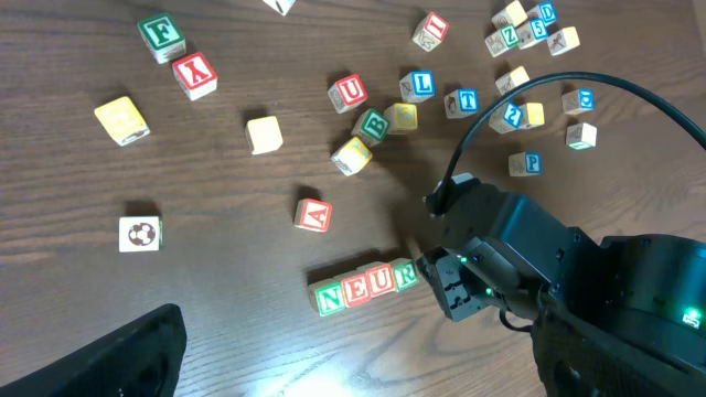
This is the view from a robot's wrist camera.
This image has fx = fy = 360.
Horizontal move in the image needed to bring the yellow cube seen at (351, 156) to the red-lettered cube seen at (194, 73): left.
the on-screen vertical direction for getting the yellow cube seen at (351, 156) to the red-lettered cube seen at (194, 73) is up
